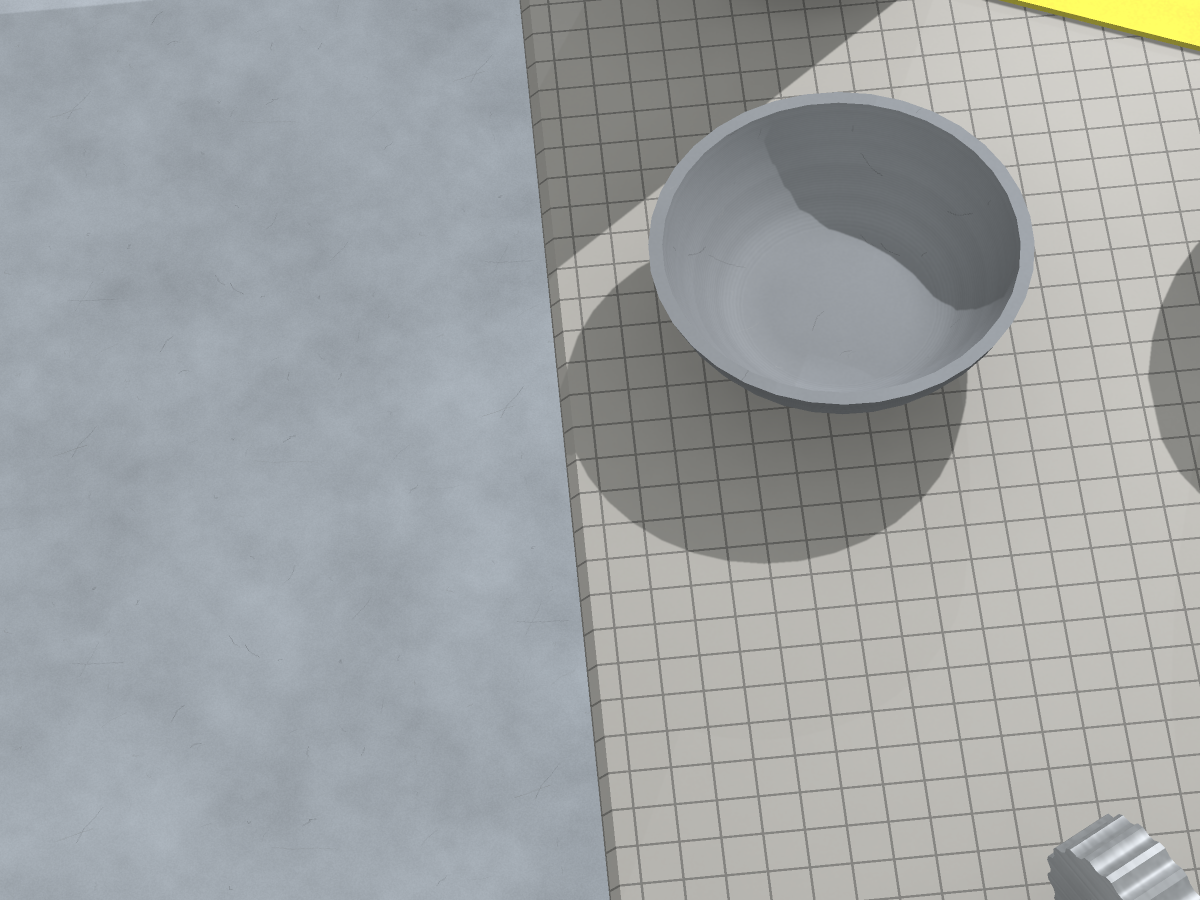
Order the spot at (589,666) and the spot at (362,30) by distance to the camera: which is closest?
The spot at (589,666).
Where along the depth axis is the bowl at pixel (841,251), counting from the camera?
0.81 metres.
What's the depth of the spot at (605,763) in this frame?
0.74 metres.
